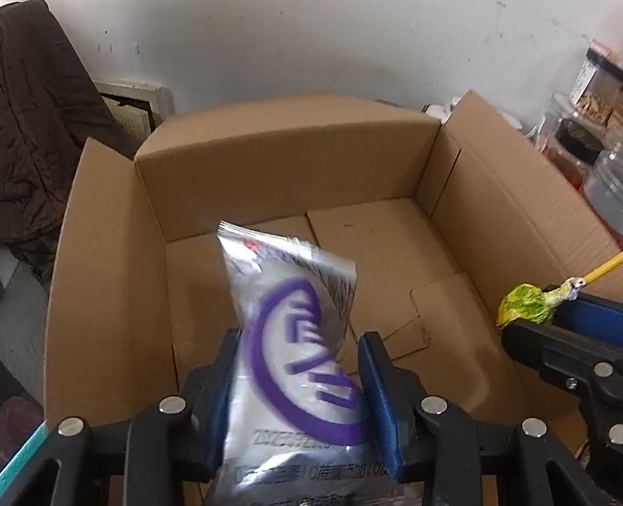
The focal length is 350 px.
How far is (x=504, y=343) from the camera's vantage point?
0.124 metres

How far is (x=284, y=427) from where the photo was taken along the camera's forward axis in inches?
2.92

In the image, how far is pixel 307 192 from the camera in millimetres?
269

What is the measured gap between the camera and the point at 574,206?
0.160 m

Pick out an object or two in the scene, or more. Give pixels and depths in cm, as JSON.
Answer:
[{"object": "open cardboard box", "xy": [516, 228], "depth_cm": 20.3}]

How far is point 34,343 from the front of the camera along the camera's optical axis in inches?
17.39

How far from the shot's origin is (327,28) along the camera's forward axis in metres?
0.415

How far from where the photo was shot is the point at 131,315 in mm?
143

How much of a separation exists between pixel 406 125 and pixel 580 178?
20.1cm

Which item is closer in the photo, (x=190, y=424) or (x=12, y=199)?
(x=190, y=424)

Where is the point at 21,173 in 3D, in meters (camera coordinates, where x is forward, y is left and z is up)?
(0.416, 0.480, 0.131)

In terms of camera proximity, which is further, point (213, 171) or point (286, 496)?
point (213, 171)

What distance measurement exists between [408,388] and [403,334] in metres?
0.146

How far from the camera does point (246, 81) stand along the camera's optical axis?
53.6 cm

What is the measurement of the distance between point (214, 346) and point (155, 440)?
0.517ft

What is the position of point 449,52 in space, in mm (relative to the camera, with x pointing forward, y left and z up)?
(370, -180, 257)

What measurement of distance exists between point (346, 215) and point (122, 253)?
18.7 cm
